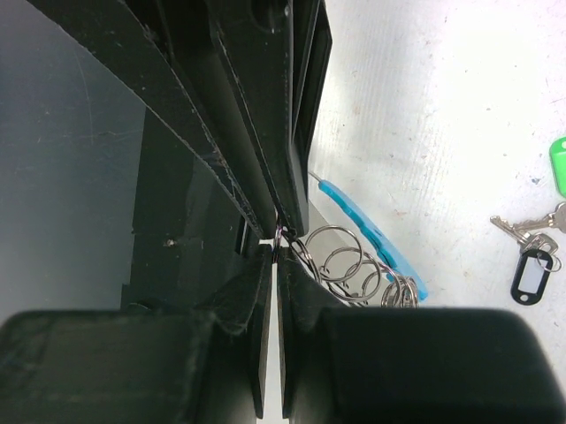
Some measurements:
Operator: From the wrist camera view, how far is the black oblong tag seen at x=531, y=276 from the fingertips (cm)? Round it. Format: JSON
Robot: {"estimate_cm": 25}
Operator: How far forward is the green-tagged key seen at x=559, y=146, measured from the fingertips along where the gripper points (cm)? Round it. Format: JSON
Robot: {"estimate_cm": 13}
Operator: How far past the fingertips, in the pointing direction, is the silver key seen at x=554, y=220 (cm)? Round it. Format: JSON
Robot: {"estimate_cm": 9}
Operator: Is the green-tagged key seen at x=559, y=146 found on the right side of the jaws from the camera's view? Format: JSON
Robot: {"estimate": true}
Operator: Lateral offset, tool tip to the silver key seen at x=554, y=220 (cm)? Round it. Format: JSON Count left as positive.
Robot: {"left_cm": -22}
